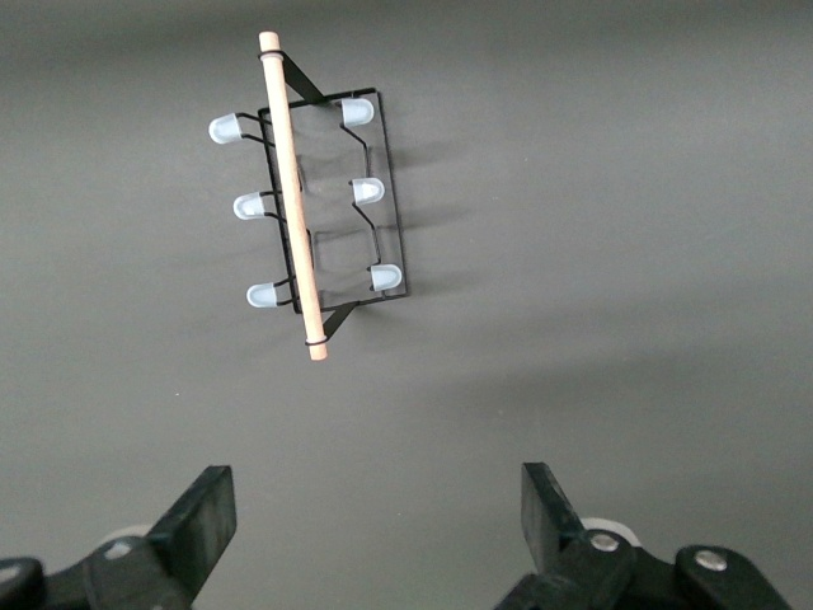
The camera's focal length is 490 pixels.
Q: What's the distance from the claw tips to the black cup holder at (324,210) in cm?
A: roughly 43.5 centimeters
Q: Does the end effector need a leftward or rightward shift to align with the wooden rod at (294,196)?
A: Left, that's it.
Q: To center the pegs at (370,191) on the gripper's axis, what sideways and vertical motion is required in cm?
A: You'd go 2.2 centimeters left and 13.7 centimeters up.
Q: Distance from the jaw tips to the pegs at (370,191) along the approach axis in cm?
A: 24.6 centimeters along the approach axis.
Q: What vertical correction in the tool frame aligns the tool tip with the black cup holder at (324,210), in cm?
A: You'd move 14.0 centimeters up.
